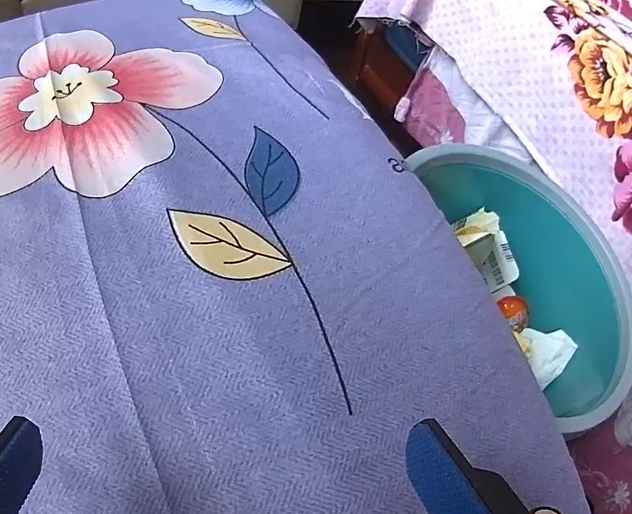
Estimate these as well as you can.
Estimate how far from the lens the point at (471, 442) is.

Approx. 6.2 inches.

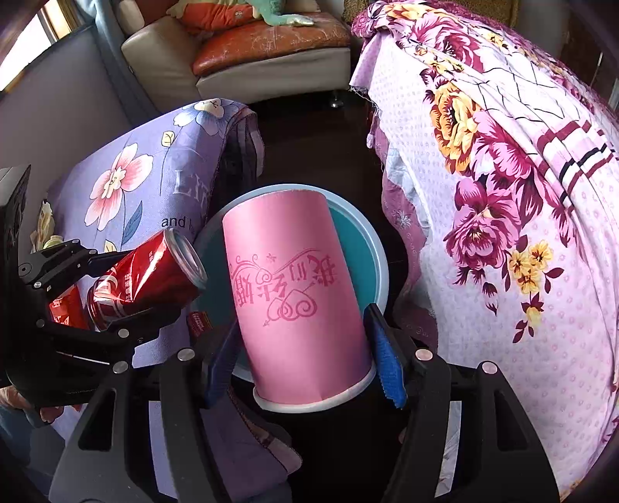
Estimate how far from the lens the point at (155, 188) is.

Approx. 10.0 inches.

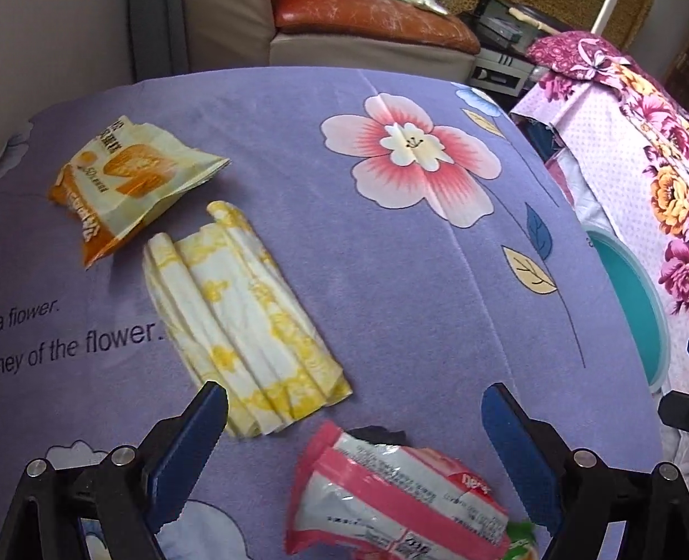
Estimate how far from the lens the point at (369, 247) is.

Approx. 8.5 inches.

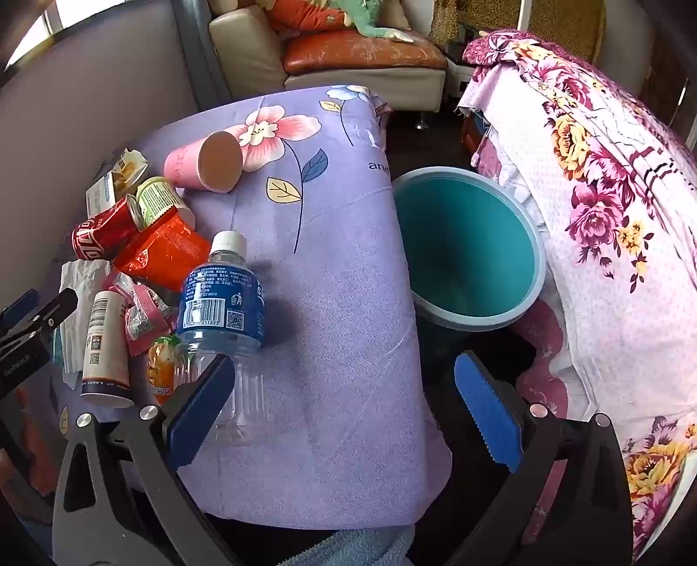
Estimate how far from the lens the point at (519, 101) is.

Approx. 14.4 inches.

